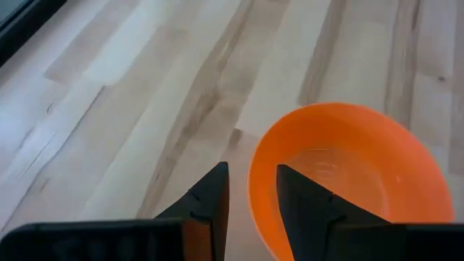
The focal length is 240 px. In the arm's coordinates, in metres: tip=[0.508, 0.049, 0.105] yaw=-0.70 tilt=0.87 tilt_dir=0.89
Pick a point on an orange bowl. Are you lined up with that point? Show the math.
Orange bowl: pixel (348, 177)
Where the gripper would land if lowered vertically: (252, 196)
Offset right in the image ~ 0.077 m
Offset up in the image ~ 0.023 m
Image right, in the arm's axes = (cos(yaw), sin(yaw)) = (cos(-0.70), sin(-0.70)) = (0.765, -0.644)
Image up, in the arm's axes = (-sin(yaw), cos(yaw)) = (0.644, 0.765)
Move = offset right * image right + offset up * image up = 0.077 * (0.765, -0.644) + 0.023 * (0.644, 0.765) = (0.074, -0.032) m
New position = tip + move = (0.508, 0.049) + (0.074, -0.032) = (0.582, 0.017) m
Distance to move = sqrt(0.074**2 + (-0.032)**2) = 0.081 m
Lined up (within 0.02 m)? 0.081 >= 0.02, so no
